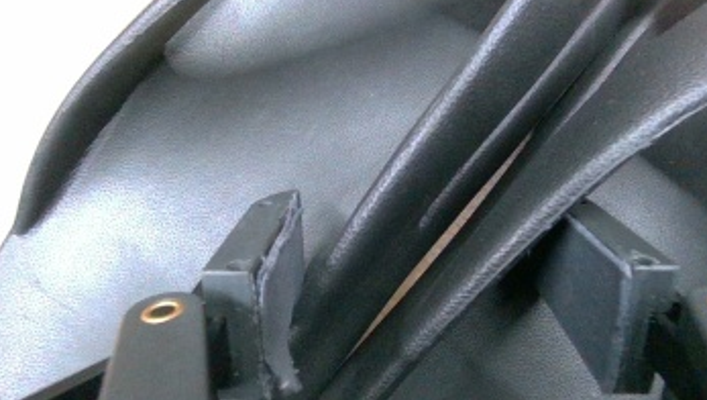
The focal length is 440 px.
what is distance of pixel (341,194) to the camera
About 13.3 centimetres from the camera.

how much deeper in the frame is pixel (290,84) than pixel (518,123)
Roughly 4.0 centimetres.

For this photo, is pixel (329,392) or pixel (56,121) closer to the camera?
pixel (329,392)

I wonder if pixel (485,362) is further away from the camera than pixel (290,235).
Yep.

Distance between pixel (485,362) and pixel (290,235) please
7.3 centimetres

If you measured straight from pixel (329,392) to pixel (341,194) with a ruler, what would you get?
Roughly 5.4 centimetres in a straight line.

